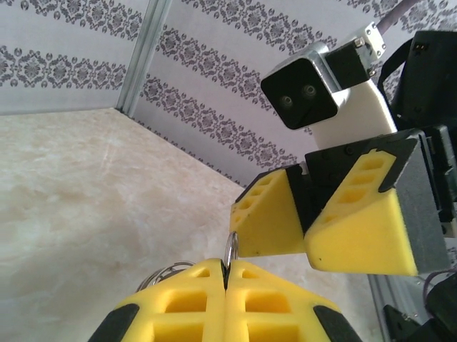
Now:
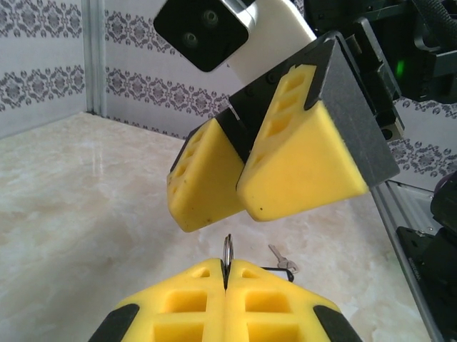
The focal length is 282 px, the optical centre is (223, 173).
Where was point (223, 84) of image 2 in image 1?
[253, 122]
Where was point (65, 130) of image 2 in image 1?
[94, 121]
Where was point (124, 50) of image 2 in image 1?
[170, 64]
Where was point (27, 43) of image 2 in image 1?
[88, 34]
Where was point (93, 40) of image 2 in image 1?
[144, 47]
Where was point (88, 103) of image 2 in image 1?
[119, 101]
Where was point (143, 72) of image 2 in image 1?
[180, 88]
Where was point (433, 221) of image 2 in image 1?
[421, 309]
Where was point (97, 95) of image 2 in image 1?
[130, 96]
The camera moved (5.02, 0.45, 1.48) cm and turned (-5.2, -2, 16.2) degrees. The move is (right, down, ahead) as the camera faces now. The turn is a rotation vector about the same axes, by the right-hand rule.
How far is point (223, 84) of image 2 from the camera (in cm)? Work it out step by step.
Same point in image 1: (253, 122)
Lens distortion: small
Corrected for the turn = (253, 122) rotated by (5.2, 2, -16.2) degrees = (244, 87)
Shift in x = 244 - 223 = 21 px
Pixels from centre = 244 - 223 = 21 px
Depth = (focal length × move right - pixels from centre × move ahead) / shift = (282 × 5.02 - 21 × 1.48) / 21 = (1415.64 - 31.08) / 21 = 1384.56 / 21 = 65.9 cm
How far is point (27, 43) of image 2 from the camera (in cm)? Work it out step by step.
Same point in image 1: (88, 34)
Lens distortion: small
Corrected for the turn = (88, 34) rotated by (5.2, 2, -16.2) degrees = (57, 48)
Shift in x = 57 - 27 = 30 px
Pixels from centre = 57 - 223 = -166 px
Depth = (focal length × move right - pixels from centre × move ahead) / shift = (282 × 5.02 - (-166) × 1.48) / 30 = (1415.64 - (-245.68)) / 30 = 1661.32 / 30 = 55.4 cm
